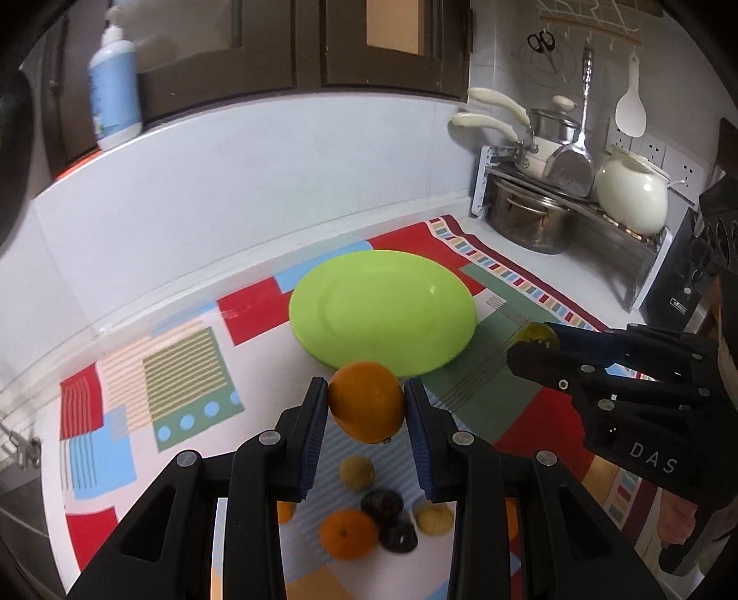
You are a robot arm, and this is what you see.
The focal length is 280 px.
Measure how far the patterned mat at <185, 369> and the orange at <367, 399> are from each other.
25.7 cm

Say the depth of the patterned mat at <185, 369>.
26.4 cm

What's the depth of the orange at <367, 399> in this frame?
10.5 cm

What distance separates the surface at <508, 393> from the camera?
24.8 cm

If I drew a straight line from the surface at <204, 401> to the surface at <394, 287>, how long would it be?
25.8 cm

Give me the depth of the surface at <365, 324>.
31.4 cm

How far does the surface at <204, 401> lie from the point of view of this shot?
23.8 cm

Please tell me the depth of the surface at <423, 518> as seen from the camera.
15.5 cm

